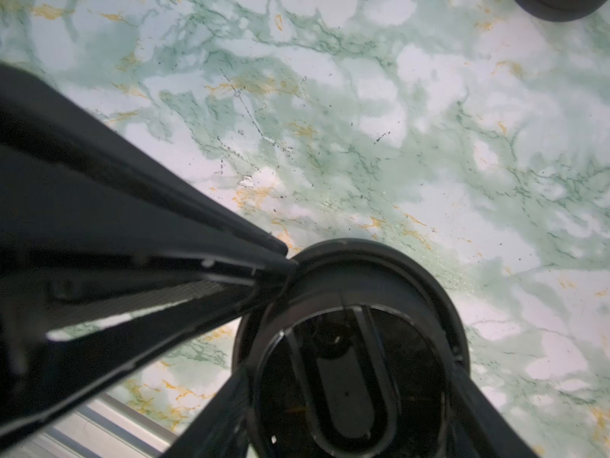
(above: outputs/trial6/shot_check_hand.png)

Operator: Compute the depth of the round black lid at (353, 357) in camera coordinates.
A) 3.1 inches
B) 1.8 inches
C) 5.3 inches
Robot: A
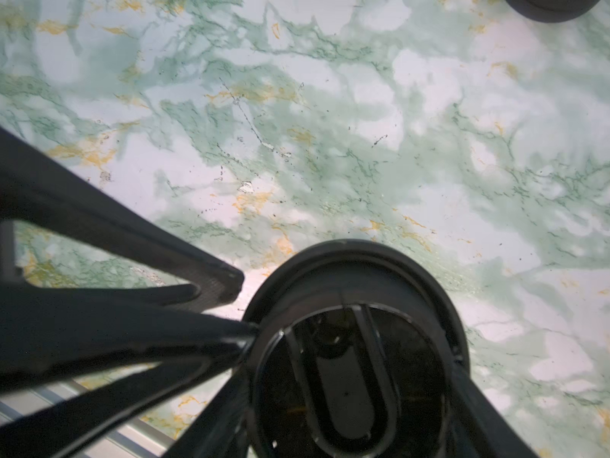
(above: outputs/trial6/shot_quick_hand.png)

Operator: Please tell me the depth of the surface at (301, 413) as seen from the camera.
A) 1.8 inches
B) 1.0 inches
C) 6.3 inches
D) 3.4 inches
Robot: D
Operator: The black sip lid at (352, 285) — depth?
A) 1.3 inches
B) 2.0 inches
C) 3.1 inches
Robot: C
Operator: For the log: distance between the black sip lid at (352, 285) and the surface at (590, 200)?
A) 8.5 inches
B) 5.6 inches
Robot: A
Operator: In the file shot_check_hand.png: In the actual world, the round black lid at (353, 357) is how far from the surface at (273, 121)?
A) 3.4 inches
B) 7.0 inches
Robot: B
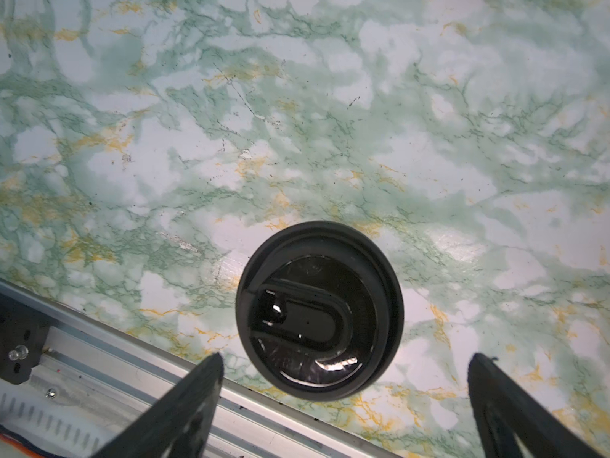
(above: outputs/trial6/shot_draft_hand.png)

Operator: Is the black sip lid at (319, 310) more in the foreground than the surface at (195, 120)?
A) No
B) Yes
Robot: B
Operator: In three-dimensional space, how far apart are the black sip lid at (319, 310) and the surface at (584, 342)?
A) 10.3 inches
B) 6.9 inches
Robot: A
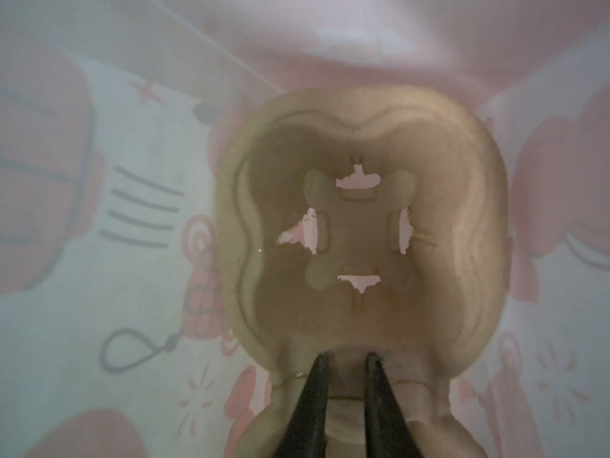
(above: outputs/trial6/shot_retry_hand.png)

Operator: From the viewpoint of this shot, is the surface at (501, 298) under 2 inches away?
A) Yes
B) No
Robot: B
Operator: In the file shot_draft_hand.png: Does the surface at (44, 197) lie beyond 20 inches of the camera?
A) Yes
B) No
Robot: B
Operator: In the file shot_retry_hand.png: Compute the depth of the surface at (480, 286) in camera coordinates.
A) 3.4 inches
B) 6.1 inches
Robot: A
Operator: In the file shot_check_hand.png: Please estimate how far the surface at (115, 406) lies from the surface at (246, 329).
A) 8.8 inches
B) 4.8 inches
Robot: A
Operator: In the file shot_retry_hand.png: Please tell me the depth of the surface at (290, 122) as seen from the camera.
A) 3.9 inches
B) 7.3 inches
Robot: A
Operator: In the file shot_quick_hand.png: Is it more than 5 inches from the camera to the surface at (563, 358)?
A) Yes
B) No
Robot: A
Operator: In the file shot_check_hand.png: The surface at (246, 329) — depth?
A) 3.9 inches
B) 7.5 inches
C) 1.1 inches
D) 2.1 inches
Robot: A
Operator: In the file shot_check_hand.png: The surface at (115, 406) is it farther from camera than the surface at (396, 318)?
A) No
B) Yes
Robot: B
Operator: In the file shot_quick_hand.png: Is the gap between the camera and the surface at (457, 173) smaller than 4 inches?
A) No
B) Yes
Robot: A
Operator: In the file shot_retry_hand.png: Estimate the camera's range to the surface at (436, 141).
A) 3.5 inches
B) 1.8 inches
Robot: A
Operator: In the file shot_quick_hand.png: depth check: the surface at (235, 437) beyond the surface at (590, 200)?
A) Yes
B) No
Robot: B
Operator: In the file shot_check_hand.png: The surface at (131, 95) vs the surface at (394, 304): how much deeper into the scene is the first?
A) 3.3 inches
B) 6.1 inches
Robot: B
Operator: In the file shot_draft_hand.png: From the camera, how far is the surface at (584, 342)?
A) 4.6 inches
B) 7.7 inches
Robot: B
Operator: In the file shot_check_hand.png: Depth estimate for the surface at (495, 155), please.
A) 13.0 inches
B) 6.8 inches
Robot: B
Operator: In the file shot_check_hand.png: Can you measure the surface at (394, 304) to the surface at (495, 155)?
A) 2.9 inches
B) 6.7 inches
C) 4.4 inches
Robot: B
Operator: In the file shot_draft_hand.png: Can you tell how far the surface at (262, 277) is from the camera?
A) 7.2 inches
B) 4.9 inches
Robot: B
